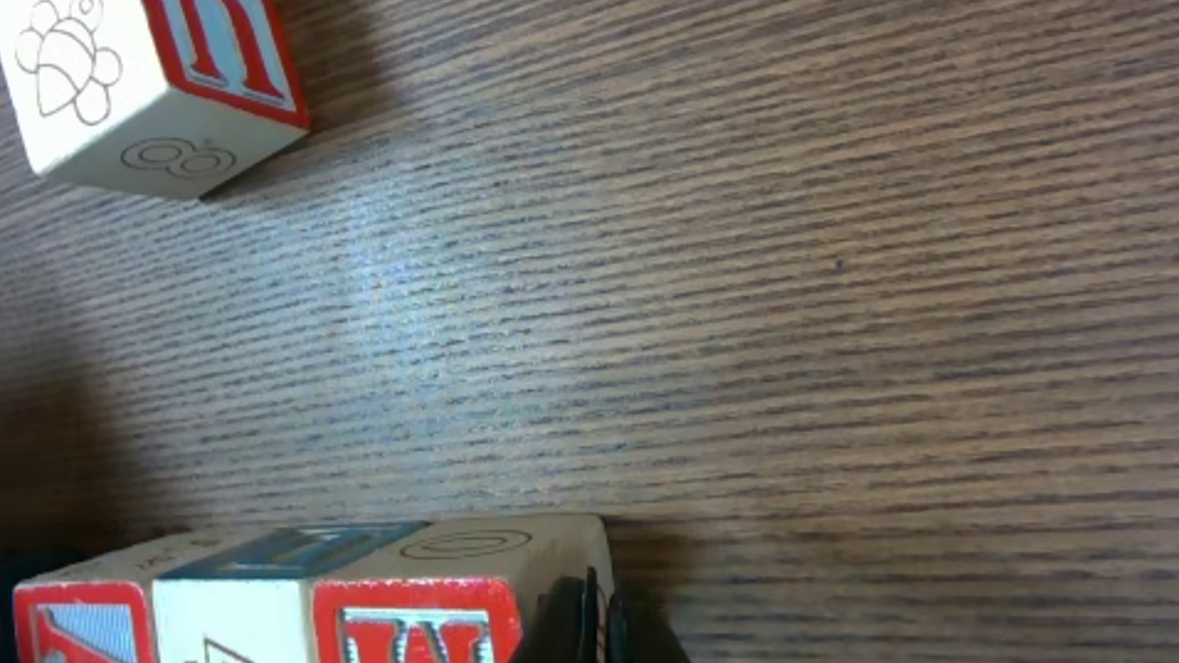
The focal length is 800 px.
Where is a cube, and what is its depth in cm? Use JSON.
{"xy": [144, 52], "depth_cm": 11.1}
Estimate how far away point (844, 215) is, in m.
0.107
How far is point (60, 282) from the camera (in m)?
0.161
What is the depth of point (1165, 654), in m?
0.095
